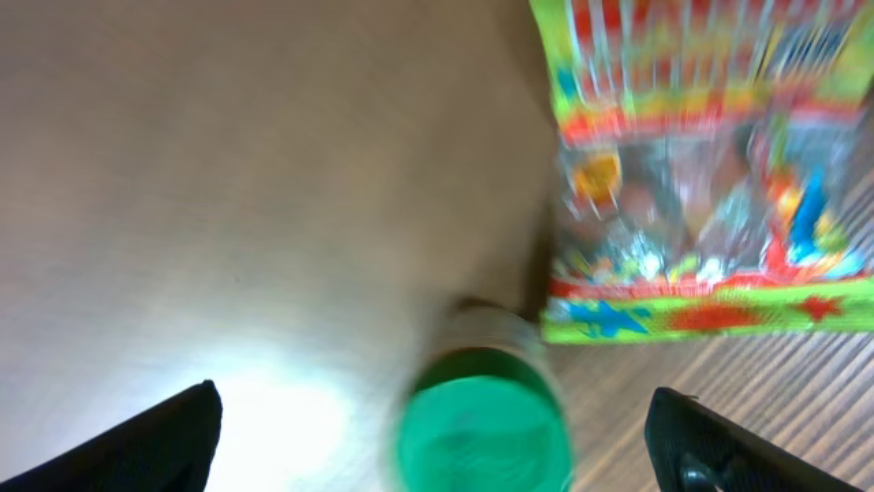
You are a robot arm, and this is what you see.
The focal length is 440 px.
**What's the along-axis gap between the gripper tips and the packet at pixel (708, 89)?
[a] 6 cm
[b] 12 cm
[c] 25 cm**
[b] 12 cm

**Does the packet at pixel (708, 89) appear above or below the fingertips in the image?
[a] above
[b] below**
[a] above

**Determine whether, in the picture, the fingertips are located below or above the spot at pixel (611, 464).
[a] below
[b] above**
[b] above

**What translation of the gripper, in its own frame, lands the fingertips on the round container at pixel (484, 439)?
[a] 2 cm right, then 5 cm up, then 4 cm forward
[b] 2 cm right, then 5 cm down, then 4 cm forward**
[b] 2 cm right, then 5 cm down, then 4 cm forward

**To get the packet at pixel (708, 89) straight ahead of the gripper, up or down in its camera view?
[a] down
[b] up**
[b] up

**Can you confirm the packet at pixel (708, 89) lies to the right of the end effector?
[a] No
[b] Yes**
[b] Yes

